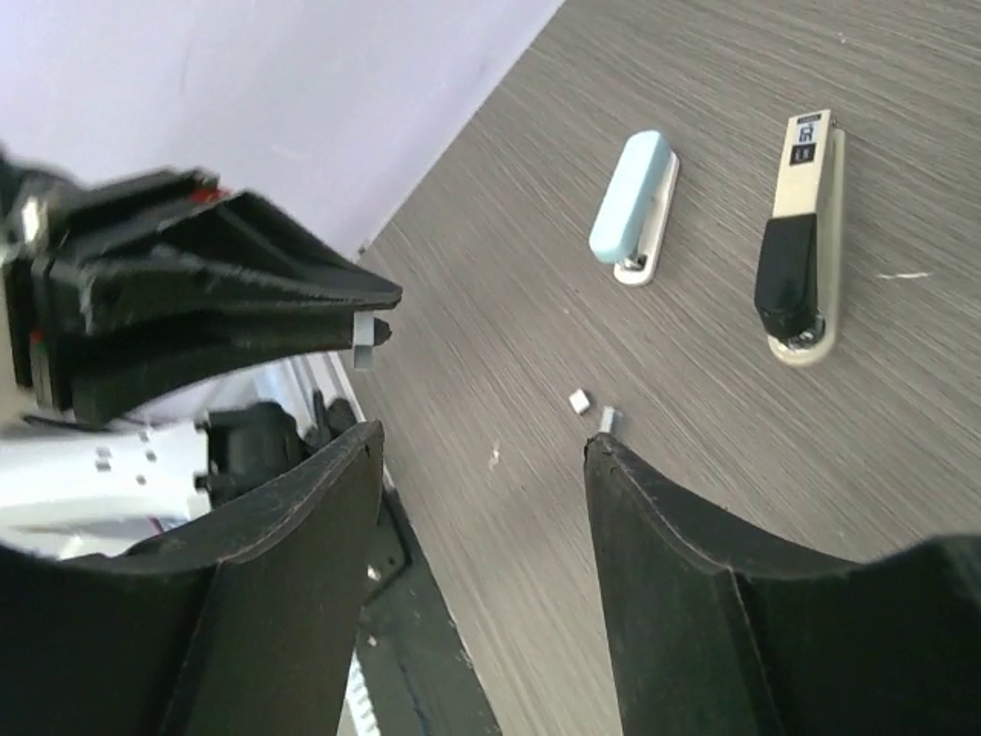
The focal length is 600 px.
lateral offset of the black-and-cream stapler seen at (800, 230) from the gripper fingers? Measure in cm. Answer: 16.7 cm to the right
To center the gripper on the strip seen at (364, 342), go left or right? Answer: left
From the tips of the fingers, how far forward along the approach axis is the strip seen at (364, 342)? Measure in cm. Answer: 8.4 cm
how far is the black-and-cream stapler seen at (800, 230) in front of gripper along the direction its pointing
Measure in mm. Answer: 180 mm
